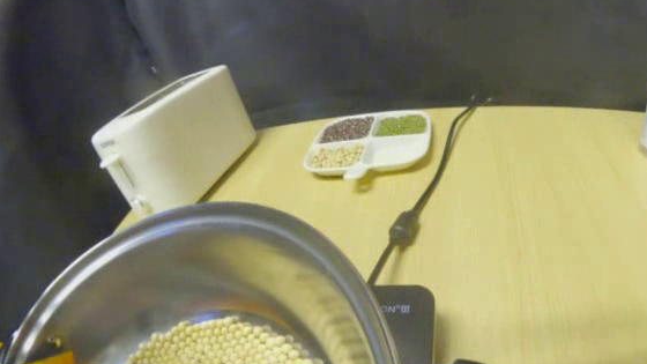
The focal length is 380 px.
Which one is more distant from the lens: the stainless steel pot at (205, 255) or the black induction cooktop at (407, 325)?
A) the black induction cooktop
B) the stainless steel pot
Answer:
B
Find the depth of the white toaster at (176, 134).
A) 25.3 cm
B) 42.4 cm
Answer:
B
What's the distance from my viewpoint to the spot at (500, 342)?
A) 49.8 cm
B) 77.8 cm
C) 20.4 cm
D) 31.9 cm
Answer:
C
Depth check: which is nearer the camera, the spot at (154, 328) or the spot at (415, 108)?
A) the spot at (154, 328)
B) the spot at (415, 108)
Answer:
A
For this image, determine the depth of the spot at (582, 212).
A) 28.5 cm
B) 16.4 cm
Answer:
A
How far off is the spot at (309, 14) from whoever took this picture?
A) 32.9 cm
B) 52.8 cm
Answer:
B
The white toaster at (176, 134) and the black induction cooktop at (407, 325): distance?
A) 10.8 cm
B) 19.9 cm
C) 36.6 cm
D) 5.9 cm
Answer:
C
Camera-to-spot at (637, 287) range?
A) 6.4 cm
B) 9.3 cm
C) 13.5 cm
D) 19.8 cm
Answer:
D
